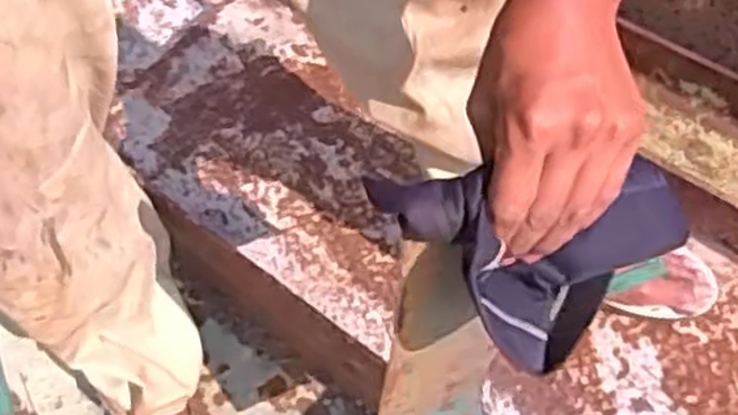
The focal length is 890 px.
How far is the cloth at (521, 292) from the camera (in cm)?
47.2
